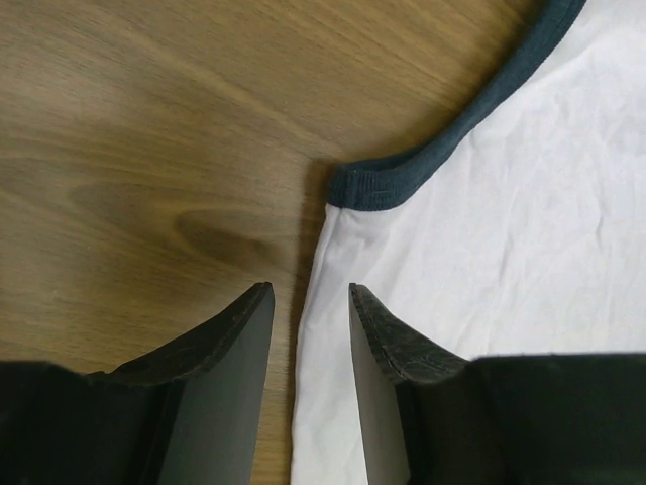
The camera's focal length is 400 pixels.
Between the spot at pixel x=413, y=202 and the spot at pixel x=280, y=355, what's the distance, in cm? Answer in JSON.
=> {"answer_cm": 9.9}
The spot at pixel x=413, y=202 is less than 9.7 cm from camera, true? Answer in JSON.
=> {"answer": false}
What distance separates the spot at pixel x=593, y=311 from the camera, in cm? Answer in JSON.
=> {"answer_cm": 28.1}
Is the distance from the camera to the spot at pixel x=452, y=335 greater than the distance to the spot at pixel x=207, y=132? Answer in JSON.
=> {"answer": true}
By how much does the camera's distance to the spot at pixel x=280, y=355 exceed its distance to the spot at pixel x=12, y=315, in cm? Answer in JSON.
=> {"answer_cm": 4.7}
Could you estimate how far the spot at pixel x=352, y=427 is from the camera, in cm? Answer in JSON.
=> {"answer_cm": 21.5}
